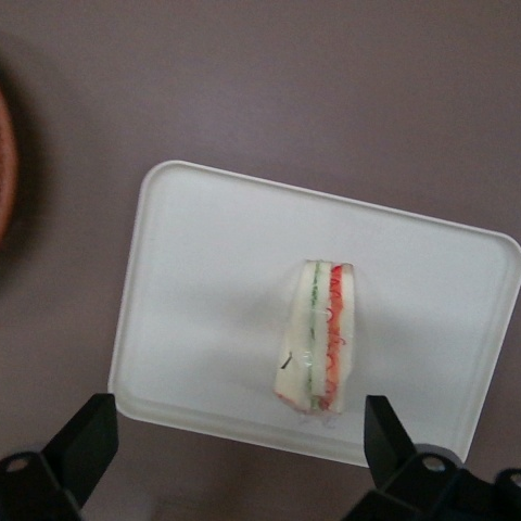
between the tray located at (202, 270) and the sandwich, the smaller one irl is the sandwich.
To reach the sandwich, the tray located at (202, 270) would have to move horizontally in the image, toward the right.
